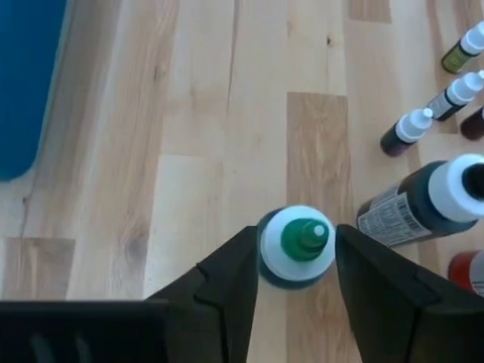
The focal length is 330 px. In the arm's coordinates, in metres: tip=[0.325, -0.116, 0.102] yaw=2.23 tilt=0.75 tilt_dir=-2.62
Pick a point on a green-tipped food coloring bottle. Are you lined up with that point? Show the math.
Green-tipped food coloring bottle: at (295, 246)
Going straight down, the gripper lands at: (300, 241)
Error right in the picture ≈ -0.001 m
Error up in the picture ≈ -0.002 m
Picture right, in the arm's axes = (cos(yaw), sin(yaw)) = (cos(2.23), sin(2.23)) = (-0.612, 0.790)
Picture up, in the arm's axes = (-sin(yaw), cos(yaw)) = (-0.790, -0.612)
Move = error right × picture right + error up × picture up = -0.001 × (-0.612, 0.790) + (-0.002) × (-0.790, -0.612) = (0.002, 0.000) m
Goal = tip + move = (0.325, -0.116) + (0.002, 0.000) = (0.327, -0.116) m
Length of the move = √(0.002² + 0.000²) = 0.002 m
Lined up (within 0.02 m)? 0.002 < 0.02, so yes
